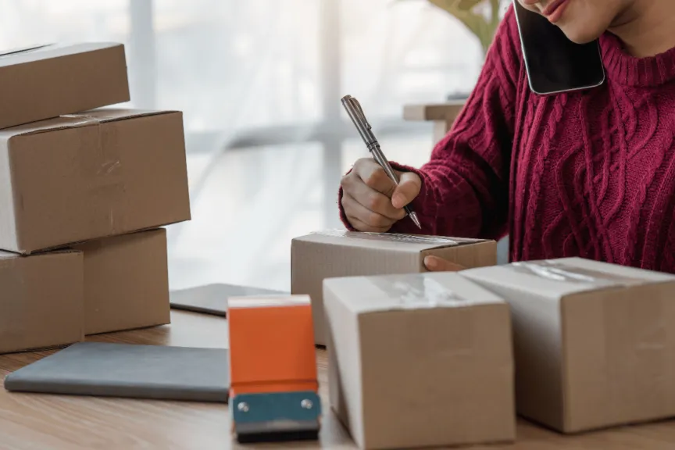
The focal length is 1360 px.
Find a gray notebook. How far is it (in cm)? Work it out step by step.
Position in the image: (128, 373)
Endpoints: (9, 374), (227, 373)
Apparent size = sqrt((227 - 9)^2 + (374 - 373)^2) = 218 px
Physical size ≈ 18.0 cm
Depth = focal length * physical size / apparent size = 1360 * 18.0 / 218 = 112.3 cm
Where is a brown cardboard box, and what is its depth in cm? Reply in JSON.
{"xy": [10, 87], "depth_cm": 126.4}
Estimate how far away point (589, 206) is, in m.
1.392
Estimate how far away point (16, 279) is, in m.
1.238
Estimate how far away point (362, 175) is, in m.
1.357
